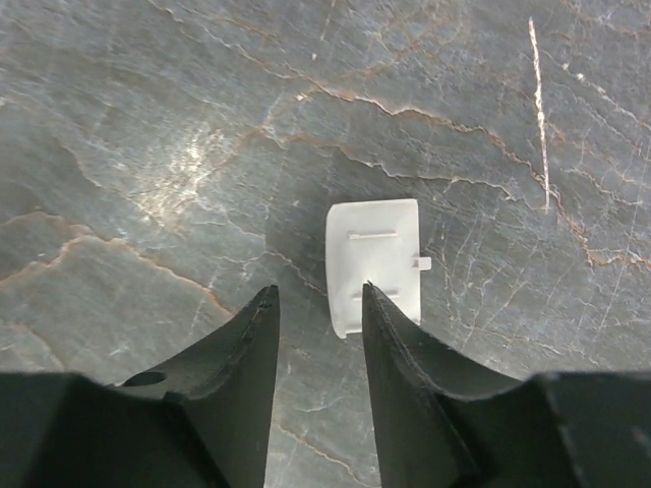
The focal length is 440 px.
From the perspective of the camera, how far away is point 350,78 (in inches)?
6.06

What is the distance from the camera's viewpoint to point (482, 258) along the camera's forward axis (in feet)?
0.555

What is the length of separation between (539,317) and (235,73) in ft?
0.486

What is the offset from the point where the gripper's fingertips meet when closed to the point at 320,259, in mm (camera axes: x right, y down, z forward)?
(0, -12, 14)

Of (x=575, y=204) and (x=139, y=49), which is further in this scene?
(x=575, y=204)

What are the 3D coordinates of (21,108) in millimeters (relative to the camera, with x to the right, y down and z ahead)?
(-102, -45, 145)

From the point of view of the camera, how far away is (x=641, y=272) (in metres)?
0.177

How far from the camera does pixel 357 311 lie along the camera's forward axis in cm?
16.6

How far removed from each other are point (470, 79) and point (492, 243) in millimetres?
61

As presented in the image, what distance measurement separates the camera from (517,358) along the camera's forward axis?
17.7 cm

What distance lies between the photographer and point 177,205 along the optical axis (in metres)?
0.155

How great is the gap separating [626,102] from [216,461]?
186 millimetres

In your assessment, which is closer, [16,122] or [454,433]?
[454,433]

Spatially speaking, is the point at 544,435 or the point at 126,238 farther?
the point at 126,238

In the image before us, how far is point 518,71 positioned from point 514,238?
0.061 meters

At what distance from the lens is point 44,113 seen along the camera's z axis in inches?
5.75

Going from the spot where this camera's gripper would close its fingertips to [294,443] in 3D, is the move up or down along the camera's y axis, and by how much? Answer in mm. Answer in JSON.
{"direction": "down", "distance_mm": 62}

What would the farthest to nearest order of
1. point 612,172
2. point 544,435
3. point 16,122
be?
point 612,172, point 16,122, point 544,435

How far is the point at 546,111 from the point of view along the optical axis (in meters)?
0.163

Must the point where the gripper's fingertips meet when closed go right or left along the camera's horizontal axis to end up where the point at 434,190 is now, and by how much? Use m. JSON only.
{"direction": "right", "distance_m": 0.042}

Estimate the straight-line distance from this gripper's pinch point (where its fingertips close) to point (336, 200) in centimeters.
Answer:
3.5

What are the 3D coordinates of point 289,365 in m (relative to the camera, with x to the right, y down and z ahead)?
(-0.014, 0.047, 0.168)

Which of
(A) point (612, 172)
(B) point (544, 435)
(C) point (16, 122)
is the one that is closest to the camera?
(B) point (544, 435)

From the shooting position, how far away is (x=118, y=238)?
15.5cm

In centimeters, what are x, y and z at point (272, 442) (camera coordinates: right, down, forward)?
(-2.1, 7.8, 17.2)

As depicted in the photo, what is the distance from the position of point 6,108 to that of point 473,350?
0.189 metres

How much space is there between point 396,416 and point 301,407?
103mm
